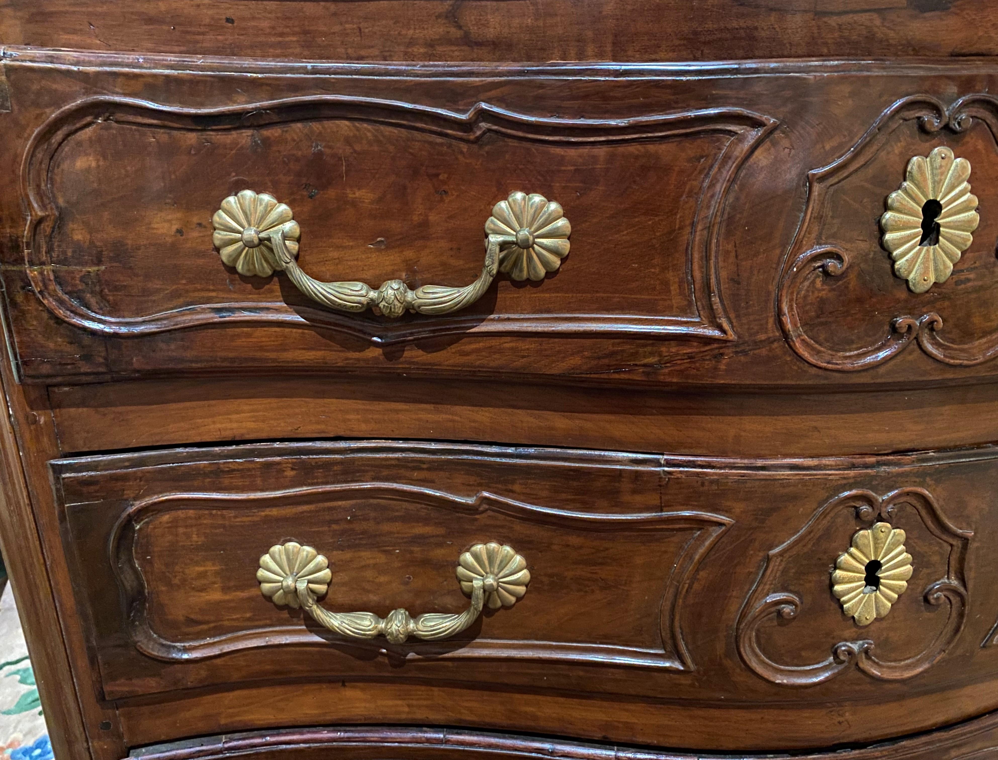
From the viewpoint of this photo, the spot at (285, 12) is 20.3 inches away.
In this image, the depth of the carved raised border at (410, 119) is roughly 20.7 inches.
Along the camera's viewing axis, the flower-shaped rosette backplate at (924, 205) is 20.7 inches out.
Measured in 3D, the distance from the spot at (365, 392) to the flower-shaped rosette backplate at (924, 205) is 12.8 inches.
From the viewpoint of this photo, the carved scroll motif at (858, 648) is 23.7 inches away.
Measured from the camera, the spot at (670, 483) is 22.7 inches away.
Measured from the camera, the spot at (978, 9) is 19.8 inches away.
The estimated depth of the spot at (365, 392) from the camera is 23.0 inches.
